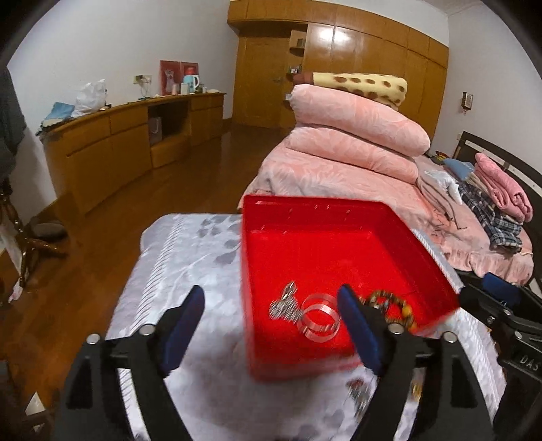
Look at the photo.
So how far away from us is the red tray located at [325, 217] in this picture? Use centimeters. about 33.1cm
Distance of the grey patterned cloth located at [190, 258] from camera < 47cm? yep
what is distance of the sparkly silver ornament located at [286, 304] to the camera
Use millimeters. about 225mm
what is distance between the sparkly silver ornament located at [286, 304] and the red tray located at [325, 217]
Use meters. about 0.165m
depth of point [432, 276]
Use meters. about 0.219m
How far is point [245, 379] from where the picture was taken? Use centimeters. about 15.8cm
